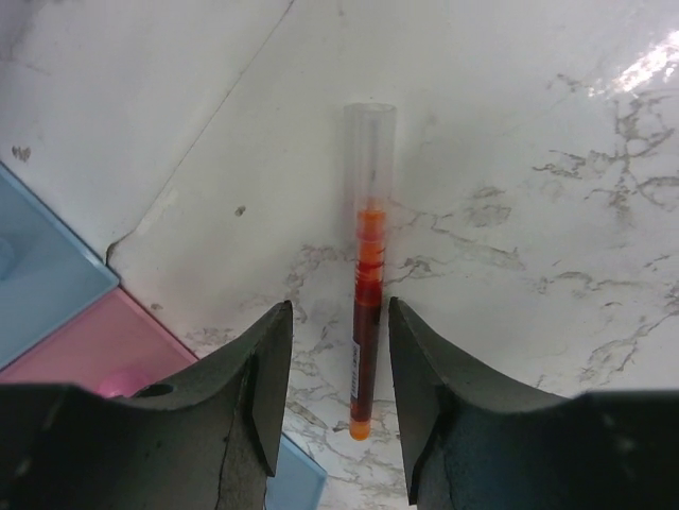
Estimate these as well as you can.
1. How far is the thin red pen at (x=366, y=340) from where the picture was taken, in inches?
It's 6.0in away.
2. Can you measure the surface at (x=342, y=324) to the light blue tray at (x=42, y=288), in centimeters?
About 12.3cm apart.
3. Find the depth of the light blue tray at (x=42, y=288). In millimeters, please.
It's roughly 168mm from the lens.
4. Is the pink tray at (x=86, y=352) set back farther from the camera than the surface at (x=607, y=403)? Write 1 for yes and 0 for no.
1
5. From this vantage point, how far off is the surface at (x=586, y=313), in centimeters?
I'd say 12.9cm.
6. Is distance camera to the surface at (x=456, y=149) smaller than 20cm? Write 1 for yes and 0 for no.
1
